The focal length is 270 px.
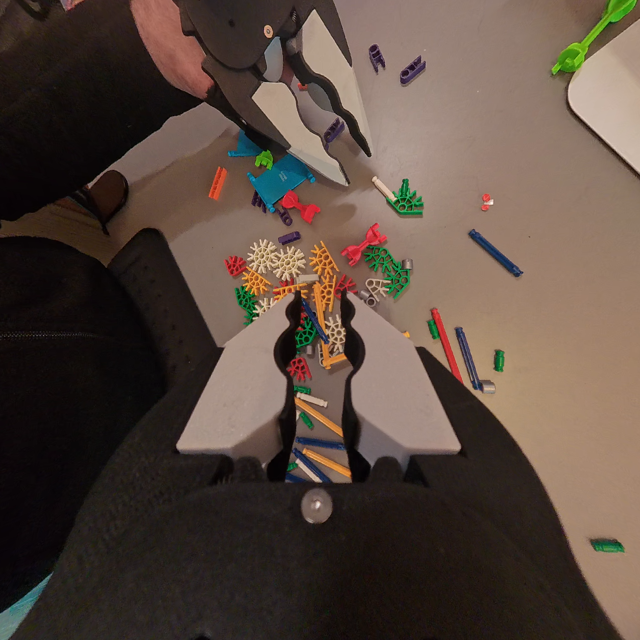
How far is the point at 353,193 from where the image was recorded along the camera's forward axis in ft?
0.904

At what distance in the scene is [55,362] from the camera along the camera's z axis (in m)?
0.235

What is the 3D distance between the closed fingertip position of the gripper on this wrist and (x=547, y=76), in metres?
0.278

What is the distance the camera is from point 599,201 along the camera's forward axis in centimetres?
21.2

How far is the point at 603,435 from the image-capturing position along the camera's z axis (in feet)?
0.681

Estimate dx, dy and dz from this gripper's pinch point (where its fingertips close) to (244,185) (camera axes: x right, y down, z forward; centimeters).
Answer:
(-9.0, -14.4, 16.5)

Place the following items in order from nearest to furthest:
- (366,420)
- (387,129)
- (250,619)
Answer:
(250,619) < (366,420) < (387,129)

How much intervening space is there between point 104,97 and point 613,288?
447 mm

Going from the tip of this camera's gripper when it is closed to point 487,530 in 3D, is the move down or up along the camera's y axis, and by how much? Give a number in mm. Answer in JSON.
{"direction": "down", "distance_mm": 51}

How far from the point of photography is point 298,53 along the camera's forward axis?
0.191 metres

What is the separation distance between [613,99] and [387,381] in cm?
30.7

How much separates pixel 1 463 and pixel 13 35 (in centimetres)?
193.1

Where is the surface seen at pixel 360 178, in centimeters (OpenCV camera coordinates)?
(4.1, -14.4, 27.3)

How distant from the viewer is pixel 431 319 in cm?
24.9

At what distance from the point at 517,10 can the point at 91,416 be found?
0.520m

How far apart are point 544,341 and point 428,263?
0.114m

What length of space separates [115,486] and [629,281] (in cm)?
32.3

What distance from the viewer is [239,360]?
0.087m

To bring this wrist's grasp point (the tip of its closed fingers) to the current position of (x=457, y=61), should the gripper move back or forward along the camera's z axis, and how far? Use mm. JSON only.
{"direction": "forward", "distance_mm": 94}

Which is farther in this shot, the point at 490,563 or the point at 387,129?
the point at 387,129

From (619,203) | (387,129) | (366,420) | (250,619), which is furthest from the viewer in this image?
(387,129)

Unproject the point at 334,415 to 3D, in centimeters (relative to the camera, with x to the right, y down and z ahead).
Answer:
(1.5, 9.8, 27.6)

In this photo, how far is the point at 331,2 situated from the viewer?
0.598 ft

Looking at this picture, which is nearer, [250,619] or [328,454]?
[250,619]

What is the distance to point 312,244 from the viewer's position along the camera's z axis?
288 millimetres

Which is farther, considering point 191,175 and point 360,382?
point 191,175

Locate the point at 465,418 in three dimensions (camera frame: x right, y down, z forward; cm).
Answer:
(3.8, 2.6, 7.0)
